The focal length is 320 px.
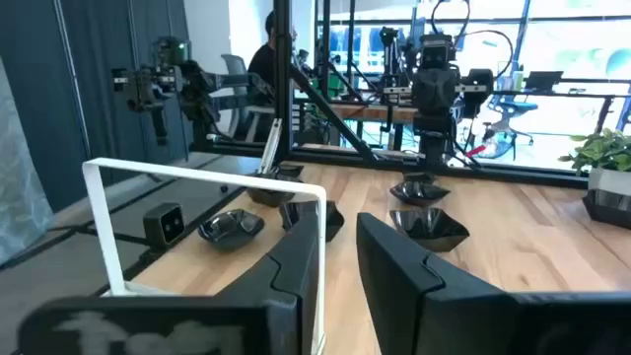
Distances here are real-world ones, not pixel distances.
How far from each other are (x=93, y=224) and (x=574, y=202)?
2587mm

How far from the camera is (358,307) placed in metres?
0.337

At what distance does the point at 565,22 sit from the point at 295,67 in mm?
4589

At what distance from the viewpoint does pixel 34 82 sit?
2.041 m

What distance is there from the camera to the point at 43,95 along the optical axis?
2106mm

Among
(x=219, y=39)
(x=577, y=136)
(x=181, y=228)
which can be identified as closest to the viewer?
(x=181, y=228)

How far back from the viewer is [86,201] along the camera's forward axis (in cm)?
247.3

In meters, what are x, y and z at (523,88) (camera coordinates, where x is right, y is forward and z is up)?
(2.610, 3.987, 1.087)

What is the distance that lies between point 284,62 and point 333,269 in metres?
0.514

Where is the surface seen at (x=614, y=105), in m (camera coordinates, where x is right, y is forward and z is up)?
(3.523, 3.733, 0.821)

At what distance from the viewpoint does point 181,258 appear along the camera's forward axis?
41.2 cm

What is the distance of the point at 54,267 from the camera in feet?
5.729

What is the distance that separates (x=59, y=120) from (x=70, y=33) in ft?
2.041

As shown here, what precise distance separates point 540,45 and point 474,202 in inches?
175.54

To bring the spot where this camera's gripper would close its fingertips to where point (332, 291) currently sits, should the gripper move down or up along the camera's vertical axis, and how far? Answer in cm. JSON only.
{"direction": "down", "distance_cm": 11.2}

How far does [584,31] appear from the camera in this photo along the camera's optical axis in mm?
3756

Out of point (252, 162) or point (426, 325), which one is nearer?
point (426, 325)

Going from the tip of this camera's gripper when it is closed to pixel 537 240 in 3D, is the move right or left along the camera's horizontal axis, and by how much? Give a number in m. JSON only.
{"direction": "right", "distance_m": 0.320}

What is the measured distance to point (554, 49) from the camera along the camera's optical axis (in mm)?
3875

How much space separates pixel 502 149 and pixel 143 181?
13.053 feet

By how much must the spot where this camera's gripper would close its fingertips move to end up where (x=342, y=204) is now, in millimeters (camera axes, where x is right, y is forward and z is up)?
(40, 471, -35)

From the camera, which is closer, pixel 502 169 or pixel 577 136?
pixel 577 136

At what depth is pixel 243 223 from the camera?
1.484 ft

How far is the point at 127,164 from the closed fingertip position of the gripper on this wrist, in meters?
0.242

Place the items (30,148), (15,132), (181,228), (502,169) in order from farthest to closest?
(30,148), (15,132), (502,169), (181,228)

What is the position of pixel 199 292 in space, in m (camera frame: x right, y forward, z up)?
(-0.126, 0.351, -0.129)

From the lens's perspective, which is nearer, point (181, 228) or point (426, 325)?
point (426, 325)
